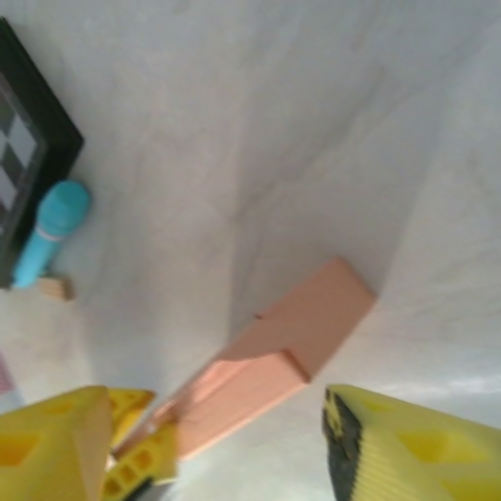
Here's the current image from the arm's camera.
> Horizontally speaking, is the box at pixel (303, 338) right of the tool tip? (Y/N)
Y
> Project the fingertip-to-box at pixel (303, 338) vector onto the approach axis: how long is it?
10.3 cm
